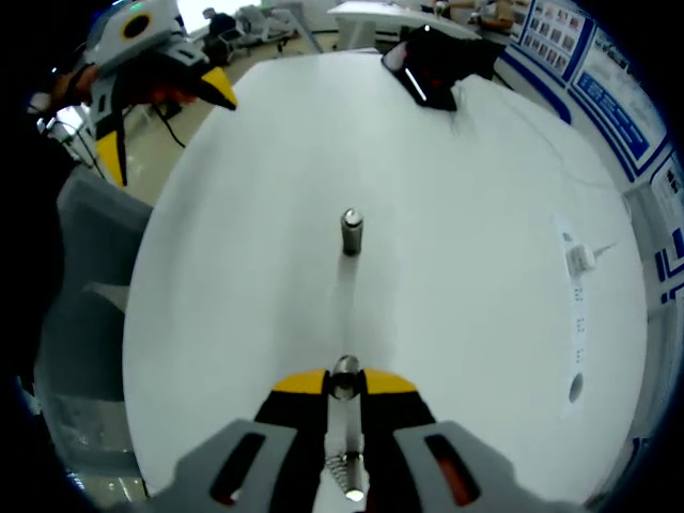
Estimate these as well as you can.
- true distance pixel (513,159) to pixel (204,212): 430 millimeters
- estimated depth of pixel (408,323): 177 millimeters
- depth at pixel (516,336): 168 millimeters
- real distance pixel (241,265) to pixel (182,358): 116 millimeters
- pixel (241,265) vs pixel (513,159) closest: Pixel (241,265)
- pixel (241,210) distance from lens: 214 millimeters
